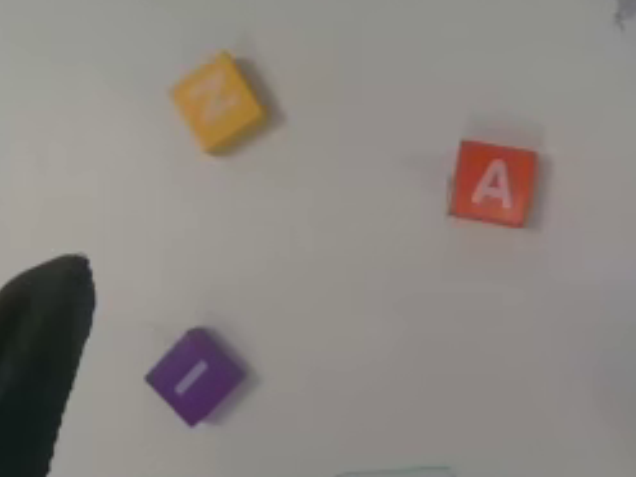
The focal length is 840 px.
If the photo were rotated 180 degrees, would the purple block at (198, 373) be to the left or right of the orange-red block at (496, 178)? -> right
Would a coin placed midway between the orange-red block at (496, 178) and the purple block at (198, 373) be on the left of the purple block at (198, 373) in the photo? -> no
